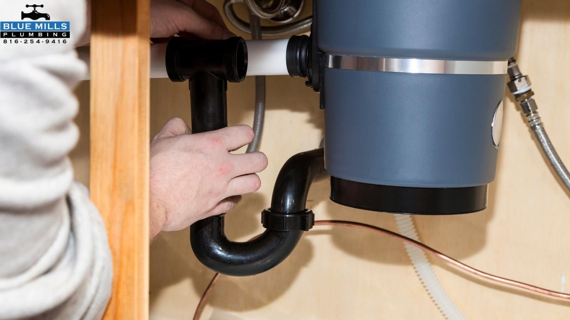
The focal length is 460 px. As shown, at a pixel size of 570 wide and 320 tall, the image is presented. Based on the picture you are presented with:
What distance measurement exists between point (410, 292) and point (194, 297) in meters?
0.44

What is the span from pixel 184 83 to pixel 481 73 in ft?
1.94

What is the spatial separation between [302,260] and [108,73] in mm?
572

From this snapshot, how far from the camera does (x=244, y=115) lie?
85cm

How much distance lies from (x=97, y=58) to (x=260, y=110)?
44 cm

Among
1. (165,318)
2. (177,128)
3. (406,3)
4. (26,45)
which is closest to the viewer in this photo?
(26,45)

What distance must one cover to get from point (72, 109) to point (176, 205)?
0.26 metres

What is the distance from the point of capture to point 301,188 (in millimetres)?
609

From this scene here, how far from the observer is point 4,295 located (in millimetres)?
266

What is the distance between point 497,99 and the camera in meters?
0.48

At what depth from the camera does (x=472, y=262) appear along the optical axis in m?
0.75

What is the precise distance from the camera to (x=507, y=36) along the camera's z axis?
45 centimetres

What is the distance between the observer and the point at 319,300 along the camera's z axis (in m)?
0.86

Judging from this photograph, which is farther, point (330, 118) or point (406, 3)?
point (330, 118)

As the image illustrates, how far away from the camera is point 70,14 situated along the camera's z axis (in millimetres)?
288

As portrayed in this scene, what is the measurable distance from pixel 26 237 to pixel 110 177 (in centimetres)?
11

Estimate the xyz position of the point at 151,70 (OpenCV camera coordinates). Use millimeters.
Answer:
(-180, -121, 623)

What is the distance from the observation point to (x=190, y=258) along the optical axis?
0.94m

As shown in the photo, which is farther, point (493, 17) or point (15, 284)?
point (493, 17)

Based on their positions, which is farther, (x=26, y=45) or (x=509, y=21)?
(x=509, y=21)

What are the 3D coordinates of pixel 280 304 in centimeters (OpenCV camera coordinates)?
(-1, 28, 89)

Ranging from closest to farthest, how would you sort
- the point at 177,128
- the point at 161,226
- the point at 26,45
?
the point at 26,45 < the point at 161,226 < the point at 177,128

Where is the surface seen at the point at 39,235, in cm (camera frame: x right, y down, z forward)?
(-15, 5, 28)
